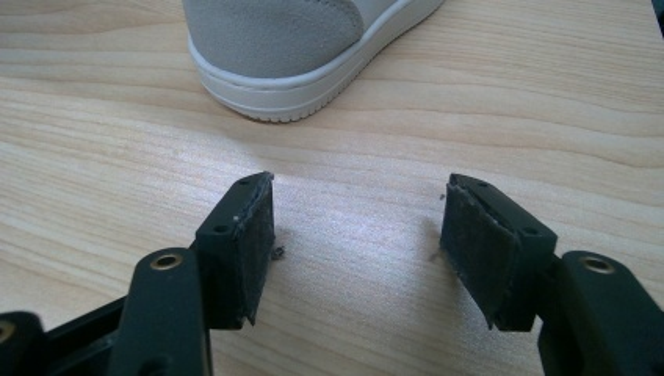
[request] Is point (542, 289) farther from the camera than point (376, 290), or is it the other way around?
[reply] point (376, 290)
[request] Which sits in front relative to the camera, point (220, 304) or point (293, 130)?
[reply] point (220, 304)
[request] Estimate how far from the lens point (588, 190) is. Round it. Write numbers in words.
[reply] twelve centimetres
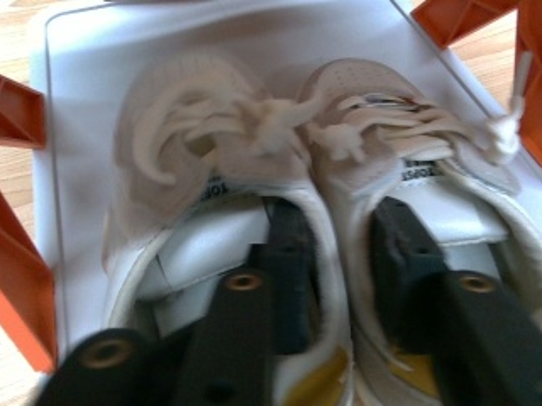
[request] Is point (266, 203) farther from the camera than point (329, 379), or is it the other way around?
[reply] point (266, 203)
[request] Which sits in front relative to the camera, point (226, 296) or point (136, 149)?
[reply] point (226, 296)
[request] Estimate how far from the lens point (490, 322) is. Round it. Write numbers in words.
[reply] six centimetres
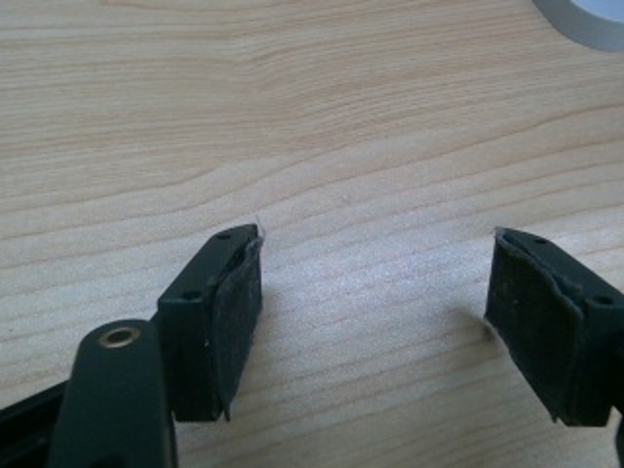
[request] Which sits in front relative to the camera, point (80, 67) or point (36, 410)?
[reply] point (36, 410)
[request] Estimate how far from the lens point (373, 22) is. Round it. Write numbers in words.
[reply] seventeen centimetres
